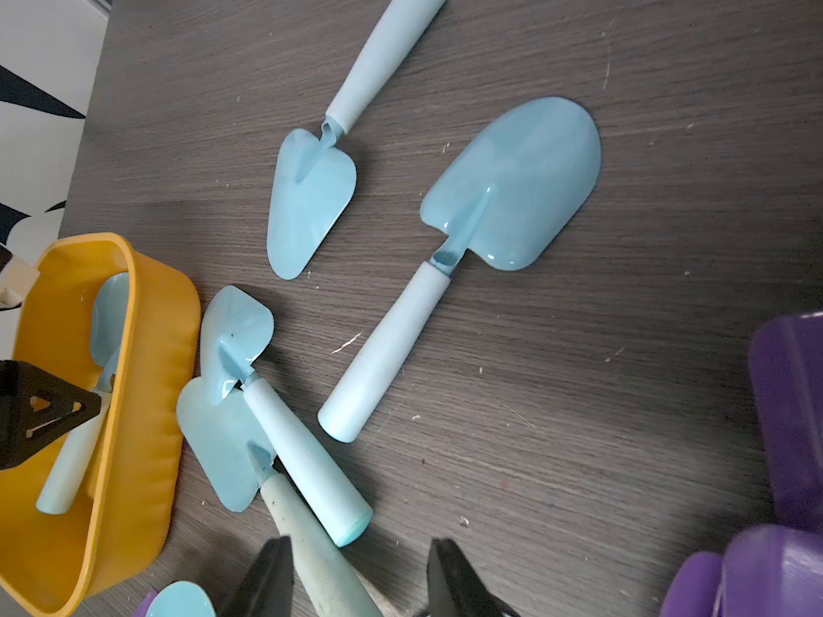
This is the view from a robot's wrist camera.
- If the camera image were flipped horizontally, on which side of the blue shovel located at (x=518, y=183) would the pale shovel handle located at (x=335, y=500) appear, right or left?
- Right.
- Annotating this image, I draw a line starting at the blue shovel and ending at the gripper. Does it head right or left?
- Left.
- If this image were a map with north pointing up, which of the pale shovel handle or the blue shovel would lie further north?
- The blue shovel.
